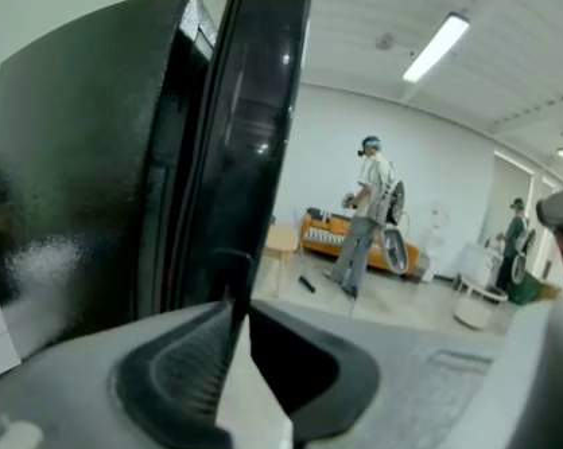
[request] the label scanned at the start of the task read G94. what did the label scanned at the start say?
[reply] G94
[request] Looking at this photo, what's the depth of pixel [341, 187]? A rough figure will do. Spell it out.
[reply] eleven feet
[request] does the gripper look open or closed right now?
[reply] it's hard to tell from this view whether the gripper is open or closed.
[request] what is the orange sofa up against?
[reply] the white wall
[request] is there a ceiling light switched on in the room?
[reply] yes, there's a bright light on the ceiling.
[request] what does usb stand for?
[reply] universal serial bus
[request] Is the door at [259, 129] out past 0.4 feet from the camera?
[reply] no
